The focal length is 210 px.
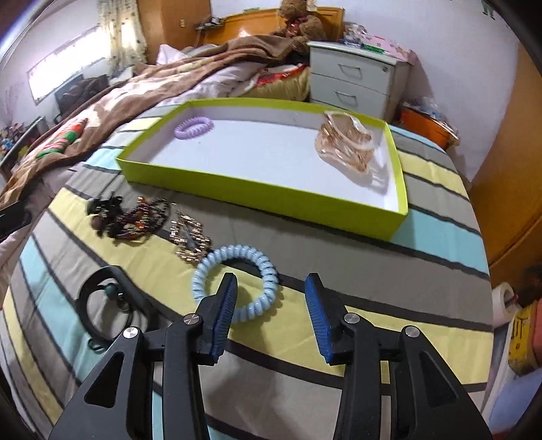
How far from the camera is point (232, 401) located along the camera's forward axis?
86 mm

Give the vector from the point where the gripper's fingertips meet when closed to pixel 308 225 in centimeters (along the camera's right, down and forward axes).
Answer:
(2.8, -3.8, 2.5)

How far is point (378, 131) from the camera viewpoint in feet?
0.68

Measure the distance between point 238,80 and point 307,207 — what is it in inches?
30.43

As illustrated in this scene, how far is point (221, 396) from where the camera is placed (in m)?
0.09

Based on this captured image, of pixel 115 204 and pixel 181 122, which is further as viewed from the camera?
pixel 181 122

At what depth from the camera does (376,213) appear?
0.12 m

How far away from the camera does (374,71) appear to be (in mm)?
573

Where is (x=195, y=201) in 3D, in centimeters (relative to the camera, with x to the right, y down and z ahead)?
(-6.4, -2.3, 17.3)

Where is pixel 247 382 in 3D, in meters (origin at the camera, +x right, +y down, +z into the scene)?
(-0.013, 0.088, 0.094)

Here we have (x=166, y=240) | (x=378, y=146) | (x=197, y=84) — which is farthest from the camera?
(x=197, y=84)

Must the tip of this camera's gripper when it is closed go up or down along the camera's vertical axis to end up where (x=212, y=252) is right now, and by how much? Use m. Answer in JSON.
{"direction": "up", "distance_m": 0.019}

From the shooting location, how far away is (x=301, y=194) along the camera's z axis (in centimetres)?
13.3

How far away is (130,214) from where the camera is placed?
0.16 metres

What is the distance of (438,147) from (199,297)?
1.230 ft

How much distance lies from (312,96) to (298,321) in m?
1.03

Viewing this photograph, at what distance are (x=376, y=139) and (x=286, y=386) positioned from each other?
0.860ft

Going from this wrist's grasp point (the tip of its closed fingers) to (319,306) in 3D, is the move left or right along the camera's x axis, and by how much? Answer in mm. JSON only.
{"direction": "right", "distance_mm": 21}

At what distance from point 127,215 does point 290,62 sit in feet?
3.59

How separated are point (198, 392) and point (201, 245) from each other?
0.11 meters

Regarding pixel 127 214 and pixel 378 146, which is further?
pixel 378 146

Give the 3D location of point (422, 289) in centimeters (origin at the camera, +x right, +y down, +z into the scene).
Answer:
(11.2, 4.6, 11.7)

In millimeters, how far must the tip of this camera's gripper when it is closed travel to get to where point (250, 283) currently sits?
13

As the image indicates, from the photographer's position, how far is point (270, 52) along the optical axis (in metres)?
0.76

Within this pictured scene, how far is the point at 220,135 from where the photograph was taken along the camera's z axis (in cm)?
23.4

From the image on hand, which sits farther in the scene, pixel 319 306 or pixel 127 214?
pixel 127 214

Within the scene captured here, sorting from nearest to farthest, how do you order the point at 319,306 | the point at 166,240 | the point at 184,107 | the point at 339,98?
the point at 319,306
the point at 166,240
the point at 184,107
the point at 339,98
